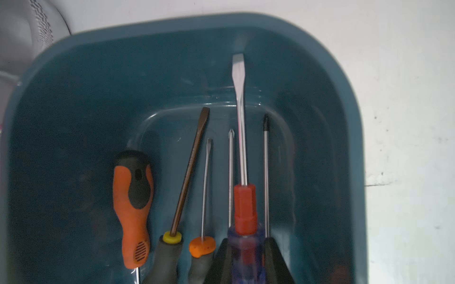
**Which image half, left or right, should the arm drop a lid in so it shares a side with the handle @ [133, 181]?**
Left

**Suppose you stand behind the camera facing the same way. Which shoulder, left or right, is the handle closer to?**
Left

